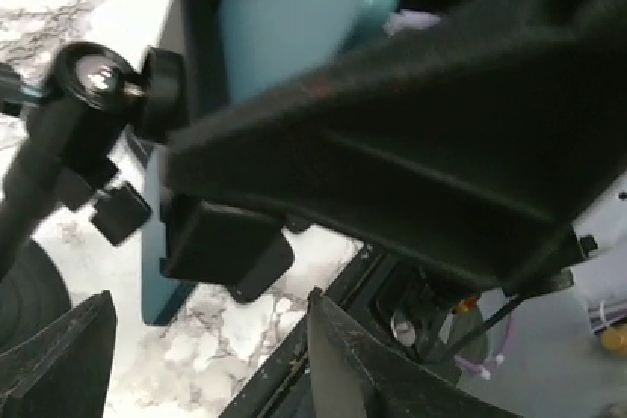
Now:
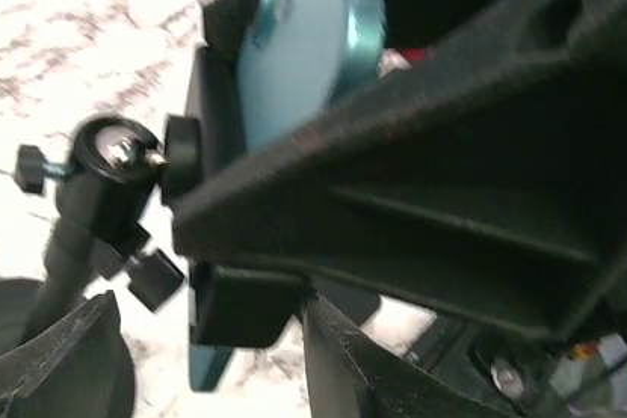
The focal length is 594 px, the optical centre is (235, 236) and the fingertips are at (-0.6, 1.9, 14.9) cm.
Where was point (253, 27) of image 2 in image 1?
out of view
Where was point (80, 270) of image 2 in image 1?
[43, 200]
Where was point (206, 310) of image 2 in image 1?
[182, 242]
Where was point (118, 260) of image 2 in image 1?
[86, 191]
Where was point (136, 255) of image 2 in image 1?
[104, 188]
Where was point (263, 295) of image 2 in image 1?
[241, 231]
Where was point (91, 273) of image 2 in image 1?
[54, 204]
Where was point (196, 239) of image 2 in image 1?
[188, 172]
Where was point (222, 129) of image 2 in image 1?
[202, 67]
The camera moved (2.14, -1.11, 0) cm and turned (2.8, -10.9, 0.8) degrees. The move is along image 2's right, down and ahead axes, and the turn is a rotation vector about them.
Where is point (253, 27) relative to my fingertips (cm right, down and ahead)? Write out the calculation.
Match in image 1: out of view, so can't triangulate
Estimated depth ≈ 15.0 cm
Right of the camera = (x - centre x) * depth / focal length = (253 - 235) * 15.0 / 594 = 0.5 cm
Down from the camera = (y - centre y) * depth / focal length = (27 - 236) * 15.0 / 594 = -5.3 cm
Offset = (right, down, depth) - fingertips = (0.5, -5.3, 15.0) - (-0.6, 1.9, 14.9) = (1.1, -7.2, 0.1) cm
Would closing now pinch that exact spot? no
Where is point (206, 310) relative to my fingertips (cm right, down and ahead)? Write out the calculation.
Match in image 1: (182, 242)
Lens distortion: small
With the camera's turn undone = (182, 242) rotated by (-2.8, 10.9, -0.8) degrees = (296, 271)
Shift in x = 296 - 206 = 90 px
Pixels from centre = 296 - 235 = 61 px
Depth = (focal length * move right - pixels from centre * move ahead) / shift = (594 * 2.14 - 61 * 0) / 90 = (1271.16 - 0) / 90 = 1271.16 / 90 = 14.1 cm
Right of the camera = (x - centre x) * depth / focal length = (206 - 235) * 14.1 / 594 = -0.7 cm
Down from the camera = (y - centre y) * depth / focal length = (310 - 236) * 14.1 / 594 = 1.8 cm
Offset = (right, down, depth) - fingertips = (-0.7, 1.8, 14.1) - (-0.6, 1.9, 14.9) = (-0.1, -0.1, -0.8) cm
Would closing now pinch that exact spot? yes
